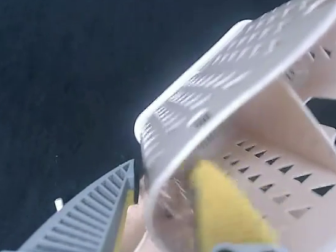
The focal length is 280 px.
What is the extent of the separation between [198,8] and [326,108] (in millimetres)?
156

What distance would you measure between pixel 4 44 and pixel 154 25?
0.117 metres

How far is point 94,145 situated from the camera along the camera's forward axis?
24.1cm

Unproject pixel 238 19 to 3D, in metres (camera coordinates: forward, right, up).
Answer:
(0.237, 0.060, 0.090)

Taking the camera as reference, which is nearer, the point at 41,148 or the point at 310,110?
the point at 41,148

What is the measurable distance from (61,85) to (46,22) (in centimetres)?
4.9

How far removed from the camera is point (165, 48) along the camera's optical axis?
233 millimetres

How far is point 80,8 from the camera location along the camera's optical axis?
0.220 metres

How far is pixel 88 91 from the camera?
0.232m

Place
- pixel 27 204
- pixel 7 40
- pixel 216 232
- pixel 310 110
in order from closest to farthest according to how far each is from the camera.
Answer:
pixel 216 232 → pixel 7 40 → pixel 27 204 → pixel 310 110

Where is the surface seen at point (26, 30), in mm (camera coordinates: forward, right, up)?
(219, -109, 74)

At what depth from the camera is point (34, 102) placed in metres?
0.229

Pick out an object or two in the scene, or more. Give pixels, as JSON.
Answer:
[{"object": "beige perforated basket", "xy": [266, 124]}]

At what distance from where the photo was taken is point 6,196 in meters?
0.239

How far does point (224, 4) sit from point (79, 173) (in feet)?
0.621

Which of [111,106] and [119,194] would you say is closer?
[119,194]

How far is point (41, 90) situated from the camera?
8.96 inches

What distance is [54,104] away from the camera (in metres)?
0.231
